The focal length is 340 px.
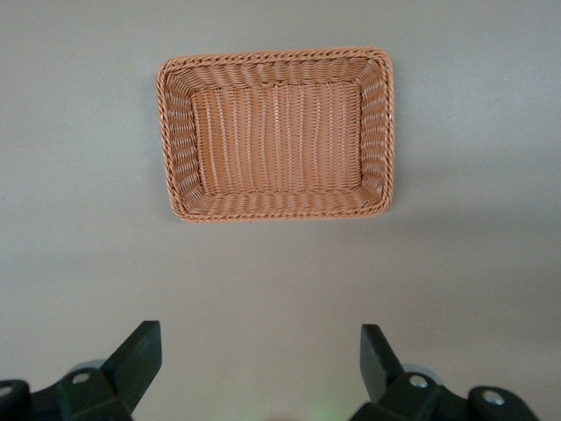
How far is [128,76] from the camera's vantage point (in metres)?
0.550

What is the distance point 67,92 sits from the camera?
0.558 meters

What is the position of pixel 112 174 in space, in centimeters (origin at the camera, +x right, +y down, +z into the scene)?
(-29.5, -6.8, 58.5)

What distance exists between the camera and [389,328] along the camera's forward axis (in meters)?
0.626

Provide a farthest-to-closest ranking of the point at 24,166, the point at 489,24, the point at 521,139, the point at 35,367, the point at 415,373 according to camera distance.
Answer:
the point at 35,367 → the point at 24,166 → the point at 521,139 → the point at 489,24 → the point at 415,373

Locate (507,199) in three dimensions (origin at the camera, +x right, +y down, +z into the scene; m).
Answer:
(0.380, -0.025, 0.570)

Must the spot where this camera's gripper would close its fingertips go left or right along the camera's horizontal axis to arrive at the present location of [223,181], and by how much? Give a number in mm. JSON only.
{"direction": "left", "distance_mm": 90}

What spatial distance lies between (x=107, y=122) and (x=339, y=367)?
1.989 feet

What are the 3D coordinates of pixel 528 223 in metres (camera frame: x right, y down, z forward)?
(0.420, 0.015, 0.577)

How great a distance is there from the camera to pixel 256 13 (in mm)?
525

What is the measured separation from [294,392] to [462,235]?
0.431 meters

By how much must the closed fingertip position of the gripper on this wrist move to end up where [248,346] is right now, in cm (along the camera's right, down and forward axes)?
(-5.6, 18.8, 47.9)

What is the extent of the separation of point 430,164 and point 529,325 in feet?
1.171

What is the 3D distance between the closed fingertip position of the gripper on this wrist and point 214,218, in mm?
385

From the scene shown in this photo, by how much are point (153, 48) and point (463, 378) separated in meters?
0.805

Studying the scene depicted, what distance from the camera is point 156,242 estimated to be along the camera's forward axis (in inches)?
23.91

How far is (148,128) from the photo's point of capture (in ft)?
1.858

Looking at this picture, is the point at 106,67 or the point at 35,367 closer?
the point at 106,67

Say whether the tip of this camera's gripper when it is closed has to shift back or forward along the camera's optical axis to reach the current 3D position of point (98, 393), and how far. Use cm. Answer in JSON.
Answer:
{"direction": "back", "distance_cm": 6.7}

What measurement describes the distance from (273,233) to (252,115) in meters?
0.202

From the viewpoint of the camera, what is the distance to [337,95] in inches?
21.17

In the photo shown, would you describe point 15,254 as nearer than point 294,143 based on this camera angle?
No

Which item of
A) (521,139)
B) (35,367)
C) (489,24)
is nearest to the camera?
(489,24)

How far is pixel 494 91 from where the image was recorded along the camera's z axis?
1.760 feet

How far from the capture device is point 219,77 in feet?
1.703

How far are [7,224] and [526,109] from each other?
35.80 inches
